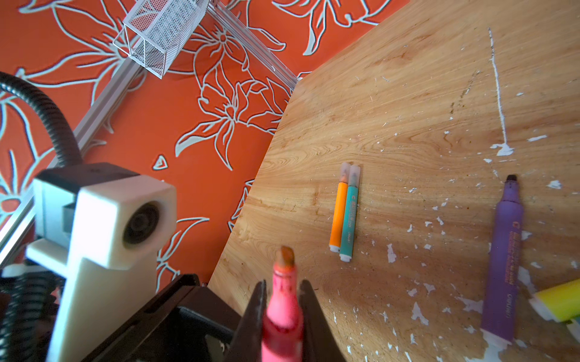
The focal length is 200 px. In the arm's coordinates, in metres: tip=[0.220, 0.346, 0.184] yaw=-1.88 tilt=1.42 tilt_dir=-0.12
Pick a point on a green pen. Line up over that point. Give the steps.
Green pen: at (347, 240)
Going straight down, the gripper lands at: (445, 346)
Offset right in the image ≈ -0.053 m
Offset up in the image ≈ 0.110 m
Image right, in the arm's axes = (cos(yaw), sin(yaw)) = (cos(-1.88), sin(-1.88)) = (-0.304, -0.953)
Image up, in the arm's axes = (-sin(yaw), cos(yaw)) = (0.953, -0.304)
Move = offset right * image right + offset up * image up = -0.053 * (-0.304, -0.953) + 0.110 * (0.953, -0.304) = (0.121, 0.017) m
Target = tip + move = (0.220, 0.346) + (0.121, 0.017) = (0.341, 0.363) m
Length of the move = sqrt(0.121^2 + 0.017^2) = 0.122 m
Lined up to begin with (within 0.02 m)? 0.122 >= 0.02, so no
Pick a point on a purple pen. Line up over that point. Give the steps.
Purple pen: at (498, 318)
Going straight down, the gripper lands at: (445, 346)
Offset right in the image ≈ 0.043 m
Offset up in the image ≈ 0.005 m
Image right, in the arm's axes = (cos(yaw), sin(yaw)) = (cos(-1.88), sin(-1.88)) = (-0.304, -0.953)
Image up, in the arm's axes = (-sin(yaw), cos(yaw)) = (0.953, -0.304)
Move = offset right * image right + offset up * image up = 0.043 * (-0.304, -0.953) + 0.005 * (0.953, -0.304) = (-0.008, -0.042) m
Target = tip + move = (0.220, 0.346) + (-0.008, -0.042) = (0.212, 0.304) m
Length of the move = sqrt((-0.008)^2 + (-0.042)^2) = 0.043 m
Lined up to begin with (within 0.02 m)? 0.043 >= 0.02, so no
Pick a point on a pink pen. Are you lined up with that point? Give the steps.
Pink pen: at (282, 332)
Going straight down, the gripper lands at: (445, 346)
Offset right in the image ≈ 0.019 m (measured in the arm's xy plane; from this camera angle, the point appears left of the landing spot)
Offset up in the image ≈ -0.021 m (measured in the arm's xy plane; from this camera angle, the point appears above the landing spot)
Image right, in the arm's axes = (cos(yaw), sin(yaw)) = (cos(-1.88), sin(-1.88)) = (-0.304, -0.953)
Image up, in the arm's axes = (-sin(yaw), cos(yaw)) = (0.953, -0.304)
Move = offset right * image right + offset up * image up = 0.019 * (-0.304, -0.953) + (-0.021) * (0.953, -0.304) = (-0.026, -0.012) m
Target = tip + move = (0.220, 0.346) + (-0.026, -0.012) = (0.194, 0.334) m
Length of the move = sqrt((-0.026)^2 + (-0.012)^2) = 0.029 m
Lined up (within 0.02 m)? 0.029 >= 0.02, so no
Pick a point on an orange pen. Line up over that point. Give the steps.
Orange pen: at (345, 169)
Going straight down, the gripper lands at: (445, 346)
Offset right in the image ≈ -0.022 m
Offset up in the image ≈ 0.219 m
Image right, in the arm's axes = (cos(yaw), sin(yaw)) = (cos(-1.88), sin(-1.88)) = (-0.304, -0.953)
Image up, in the arm's axes = (-sin(yaw), cos(yaw)) = (0.953, -0.304)
Move = offset right * image right + offset up * image up = -0.022 * (-0.304, -0.953) + 0.219 * (0.953, -0.304) = (0.215, -0.046) m
Target = tip + move = (0.220, 0.346) + (0.215, -0.046) = (0.435, 0.300) m
Length of the move = sqrt(0.215^2 + (-0.046)^2) = 0.220 m
Lined up to begin with (within 0.02 m)? 0.220 >= 0.02, so no
